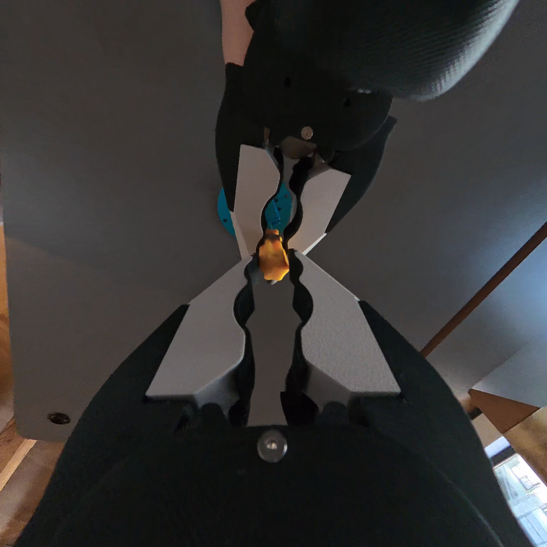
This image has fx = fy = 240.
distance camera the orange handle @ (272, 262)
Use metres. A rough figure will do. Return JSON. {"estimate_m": 0.14}
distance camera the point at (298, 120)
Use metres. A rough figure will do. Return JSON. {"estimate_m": 0.12}
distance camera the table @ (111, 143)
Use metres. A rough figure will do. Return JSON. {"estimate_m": 0.23}
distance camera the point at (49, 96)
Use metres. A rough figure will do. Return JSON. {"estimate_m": 0.21}
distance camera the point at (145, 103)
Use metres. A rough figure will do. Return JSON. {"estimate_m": 0.22}
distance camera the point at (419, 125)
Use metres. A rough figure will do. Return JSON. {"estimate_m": 0.25}
